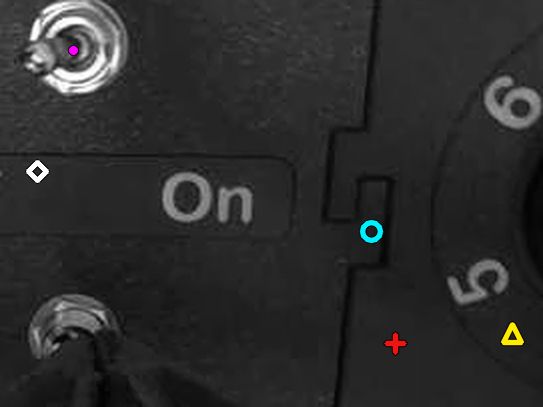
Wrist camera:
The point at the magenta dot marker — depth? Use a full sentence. The depth of the point at the magenta dot marker is 5.6 in.
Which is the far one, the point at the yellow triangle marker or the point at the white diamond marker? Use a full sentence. As for the point at the yellow triangle marker and the point at the white diamond marker, the farther away is the point at the yellow triangle marker.
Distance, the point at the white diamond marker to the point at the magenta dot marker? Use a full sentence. A straight line from the point at the white diamond marker to the point at the magenta dot marker would be 0.9 in long.
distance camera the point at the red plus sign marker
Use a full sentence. Measured from the camera, the point at the red plus sign marker is 6.5 in away.
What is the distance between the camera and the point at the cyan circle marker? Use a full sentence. The camera depth at the point at the cyan circle marker is 6.3 in.
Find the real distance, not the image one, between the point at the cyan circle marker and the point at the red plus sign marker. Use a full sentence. The distance from the point at the cyan circle marker to the point at the red plus sign marker is 0.9 in.
